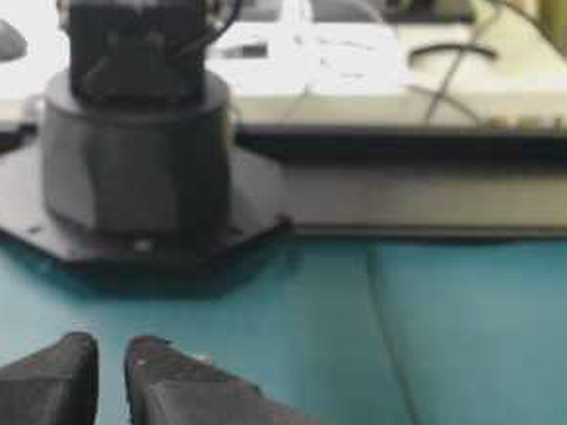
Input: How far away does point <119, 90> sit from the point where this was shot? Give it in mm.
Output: 701 millimetres, roughly.
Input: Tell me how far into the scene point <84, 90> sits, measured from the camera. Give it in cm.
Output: It's roughly 70.5 centimetres from the lens.
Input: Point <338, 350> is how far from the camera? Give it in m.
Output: 0.707 metres from the camera.
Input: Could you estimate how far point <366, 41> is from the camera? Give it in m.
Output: Maybe 1.205 metres.
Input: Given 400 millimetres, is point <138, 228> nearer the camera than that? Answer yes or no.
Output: no
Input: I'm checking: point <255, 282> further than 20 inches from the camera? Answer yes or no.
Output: yes
